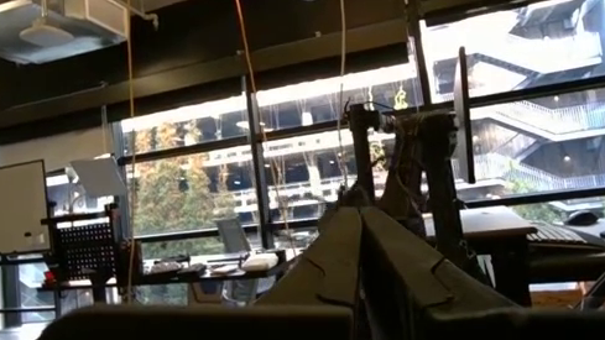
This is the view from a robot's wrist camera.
* **camera-to-spot at pixel (163, 56) distance:** 340 centimetres
* **depth at the spot at pixel (303, 155):** 324 centimetres
* **3D distance between the spot at pixel (163, 56) and the spot at pixel (328, 165):** 168 centimetres
* **the spot at pixel (43, 97) range from camera:** 367 centimetres
* **depth to the spot at pixel (497, 55):** 297 centimetres
